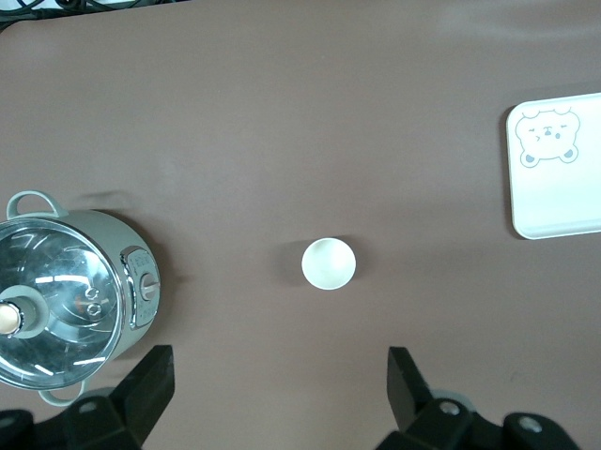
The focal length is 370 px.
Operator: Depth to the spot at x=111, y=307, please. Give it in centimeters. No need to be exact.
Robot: 53
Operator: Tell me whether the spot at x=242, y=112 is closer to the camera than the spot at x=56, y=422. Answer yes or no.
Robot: No
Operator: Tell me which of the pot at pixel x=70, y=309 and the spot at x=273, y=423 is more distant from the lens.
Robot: spot at x=273, y=423
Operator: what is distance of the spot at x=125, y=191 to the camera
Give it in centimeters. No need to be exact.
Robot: 61
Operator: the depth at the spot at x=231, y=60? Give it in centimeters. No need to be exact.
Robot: 59
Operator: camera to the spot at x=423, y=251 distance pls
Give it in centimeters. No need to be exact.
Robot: 61
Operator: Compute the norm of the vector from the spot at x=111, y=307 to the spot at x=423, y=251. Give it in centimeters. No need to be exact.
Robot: 50
